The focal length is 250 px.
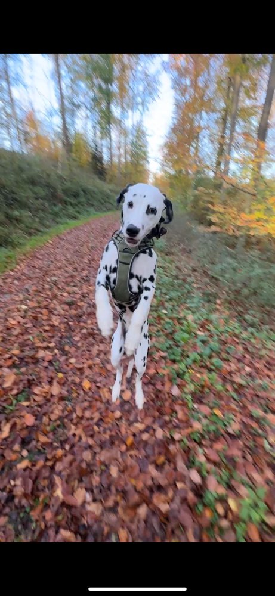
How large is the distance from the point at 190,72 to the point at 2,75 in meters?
1.49

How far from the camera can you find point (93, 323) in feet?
8.82

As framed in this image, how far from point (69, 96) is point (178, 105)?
37.8 inches

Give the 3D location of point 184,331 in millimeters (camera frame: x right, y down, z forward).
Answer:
(520, 365, 2766)

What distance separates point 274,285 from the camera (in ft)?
11.7

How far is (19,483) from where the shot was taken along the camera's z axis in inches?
53.3

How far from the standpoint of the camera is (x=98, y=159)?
3.54 metres

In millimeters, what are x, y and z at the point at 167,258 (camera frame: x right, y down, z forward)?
(448, -596, 3766)

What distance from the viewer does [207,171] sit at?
3.17 meters

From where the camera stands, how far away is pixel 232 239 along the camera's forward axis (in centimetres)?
387

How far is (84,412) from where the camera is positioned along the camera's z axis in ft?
5.92

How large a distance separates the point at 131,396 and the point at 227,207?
2695mm

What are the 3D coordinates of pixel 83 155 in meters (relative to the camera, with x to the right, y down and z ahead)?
(-0.78, -2.04, 3.58)

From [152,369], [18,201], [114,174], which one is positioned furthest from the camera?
[18,201]

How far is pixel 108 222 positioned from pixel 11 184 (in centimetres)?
222

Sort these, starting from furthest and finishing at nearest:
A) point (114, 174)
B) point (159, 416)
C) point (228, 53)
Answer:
1. point (114, 174)
2. point (159, 416)
3. point (228, 53)

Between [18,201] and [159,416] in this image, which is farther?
[18,201]

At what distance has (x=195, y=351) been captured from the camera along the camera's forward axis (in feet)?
8.32

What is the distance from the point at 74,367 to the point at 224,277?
8.87 feet

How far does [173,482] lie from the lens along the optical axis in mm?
1454

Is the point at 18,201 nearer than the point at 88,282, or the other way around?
the point at 88,282

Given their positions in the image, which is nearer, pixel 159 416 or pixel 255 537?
pixel 255 537

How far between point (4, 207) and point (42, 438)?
382 cm
